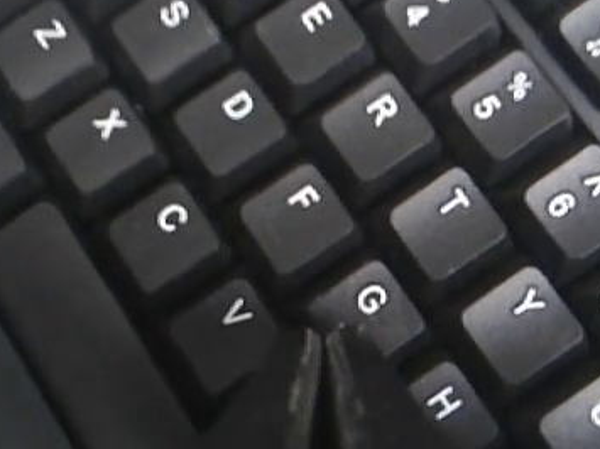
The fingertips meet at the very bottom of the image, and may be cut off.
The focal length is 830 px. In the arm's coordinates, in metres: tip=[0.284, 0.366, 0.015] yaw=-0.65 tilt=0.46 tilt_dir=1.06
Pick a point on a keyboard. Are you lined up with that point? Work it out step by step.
Keyboard: at (141, 98)
Going straight down, the gripper lands at: (323, 426)
Error right in the picture: about -0.031 m
Error up in the picture: about 0.051 m
Picture right, in the arm's axes = (cos(yaw), sin(yaw)) = (cos(-0.65), sin(-0.65)) = (0.796, -0.605)
Picture up, in the arm's axes = (-sin(yaw), cos(yaw)) = (0.605, 0.796)
Move = error right * picture right + error up * picture up = -0.031 * (0.796, -0.605) + 0.051 * (0.605, 0.796) = (0.006, 0.059) m
New position = tip + move = (0.284, 0.366) + (0.006, 0.059) = (0.290, 0.425) m
Distance to move = sqrt(0.006^2 + 0.059^2) = 0.059 m
Lined up (within 0.02 m)? 0.059 >= 0.02, so no
